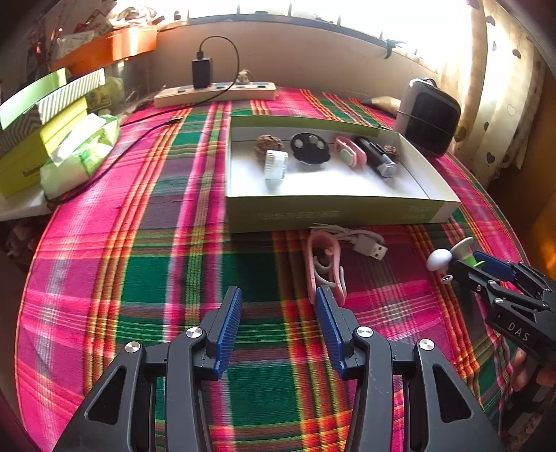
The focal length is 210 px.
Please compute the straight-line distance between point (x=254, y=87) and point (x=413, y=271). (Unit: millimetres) roughly 416 mm
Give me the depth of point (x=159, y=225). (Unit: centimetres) 15.8 cm or so.
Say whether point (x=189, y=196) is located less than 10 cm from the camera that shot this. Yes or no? No
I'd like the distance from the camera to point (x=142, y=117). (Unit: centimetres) 31.2 cm or so.
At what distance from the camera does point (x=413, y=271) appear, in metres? That's 0.155 m.
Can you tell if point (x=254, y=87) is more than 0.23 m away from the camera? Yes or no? Yes
